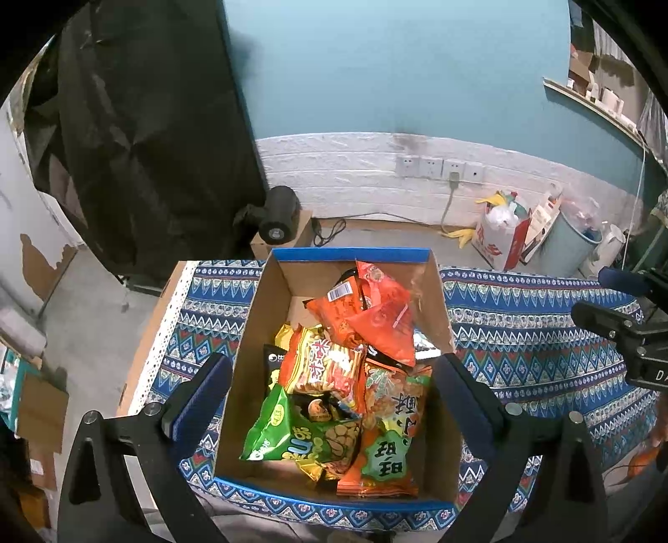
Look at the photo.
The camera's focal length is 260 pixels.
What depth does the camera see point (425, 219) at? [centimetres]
97.6cm.
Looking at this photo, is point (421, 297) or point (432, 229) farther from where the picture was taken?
Point (432, 229).
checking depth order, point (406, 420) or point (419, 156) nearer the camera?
Point (406, 420).
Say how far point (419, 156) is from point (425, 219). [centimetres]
28.0cm.
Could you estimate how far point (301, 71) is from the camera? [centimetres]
58.8cm.
